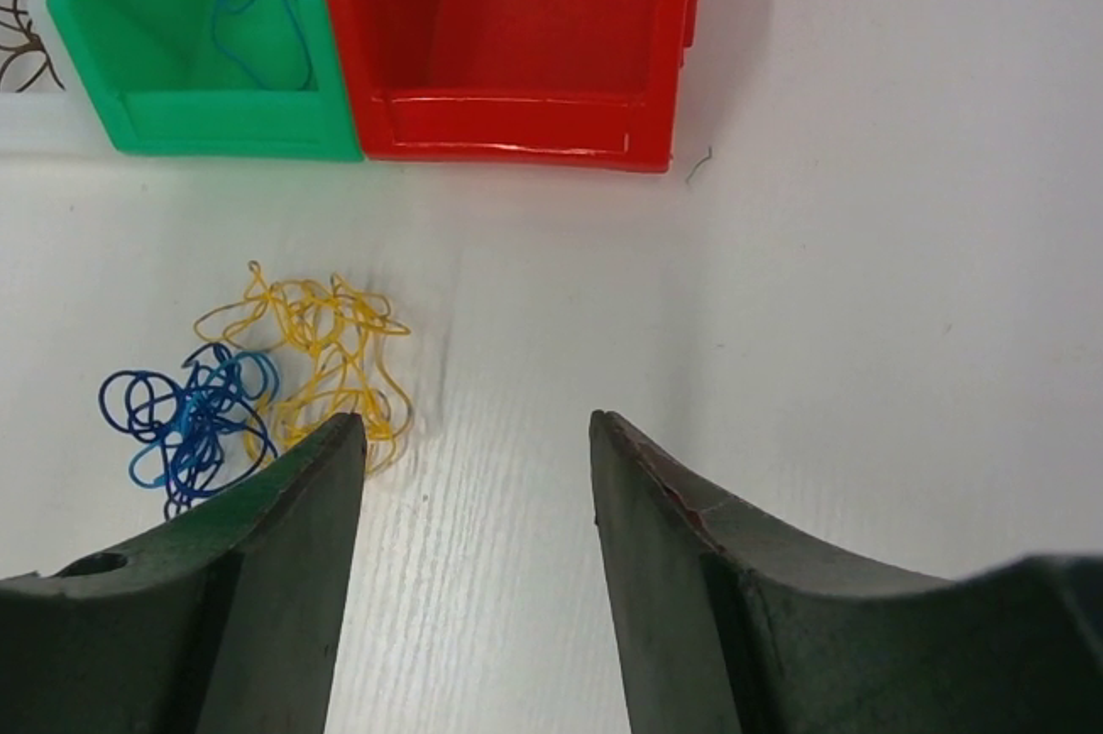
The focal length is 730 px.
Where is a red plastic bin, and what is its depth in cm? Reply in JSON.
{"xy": [516, 34], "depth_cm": 31.3}
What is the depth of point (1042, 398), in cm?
24.4
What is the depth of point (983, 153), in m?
0.260
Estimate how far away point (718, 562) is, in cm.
7.3
